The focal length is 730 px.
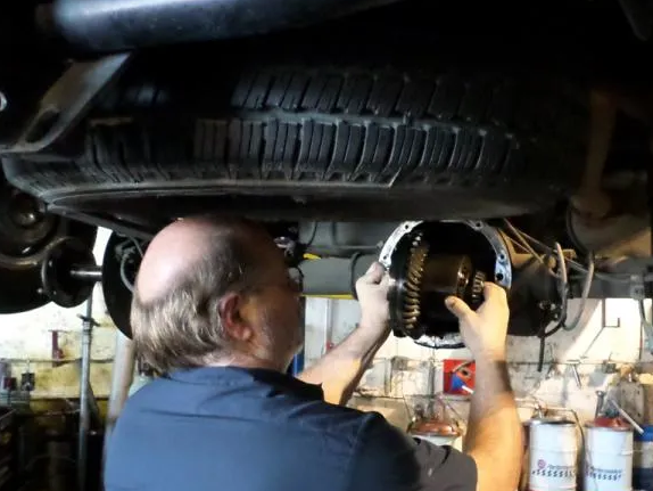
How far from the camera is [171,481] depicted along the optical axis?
2.84ft

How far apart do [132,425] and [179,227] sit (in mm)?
263

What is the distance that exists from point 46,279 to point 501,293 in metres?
0.99

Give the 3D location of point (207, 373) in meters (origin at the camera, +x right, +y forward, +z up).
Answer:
(-0.14, 0.88, -0.15)

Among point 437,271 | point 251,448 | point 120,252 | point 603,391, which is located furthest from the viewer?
point 603,391

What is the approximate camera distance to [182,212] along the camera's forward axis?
127 cm

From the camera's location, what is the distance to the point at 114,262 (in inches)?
67.9

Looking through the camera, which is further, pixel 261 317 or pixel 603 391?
pixel 603 391

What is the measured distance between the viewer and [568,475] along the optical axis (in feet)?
15.1

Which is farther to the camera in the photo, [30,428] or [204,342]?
[30,428]

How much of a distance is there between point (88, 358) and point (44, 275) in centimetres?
268

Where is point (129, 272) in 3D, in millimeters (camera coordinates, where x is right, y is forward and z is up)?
(-443, 1689, -63)

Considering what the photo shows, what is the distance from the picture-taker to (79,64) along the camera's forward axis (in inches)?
29.4

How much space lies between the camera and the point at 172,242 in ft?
3.14

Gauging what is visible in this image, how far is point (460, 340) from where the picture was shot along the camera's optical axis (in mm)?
1327

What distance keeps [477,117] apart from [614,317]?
4788 mm

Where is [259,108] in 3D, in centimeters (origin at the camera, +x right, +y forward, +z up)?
(-7, 83, 15)

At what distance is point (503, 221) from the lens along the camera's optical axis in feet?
4.66

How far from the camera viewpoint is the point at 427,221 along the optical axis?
1307 mm

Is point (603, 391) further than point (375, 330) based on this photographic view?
Yes

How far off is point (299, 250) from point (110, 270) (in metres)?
0.45

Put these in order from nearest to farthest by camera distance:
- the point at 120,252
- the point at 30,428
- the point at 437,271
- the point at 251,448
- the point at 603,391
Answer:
the point at 251,448, the point at 437,271, the point at 120,252, the point at 30,428, the point at 603,391

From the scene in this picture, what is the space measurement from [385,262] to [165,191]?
1.53ft
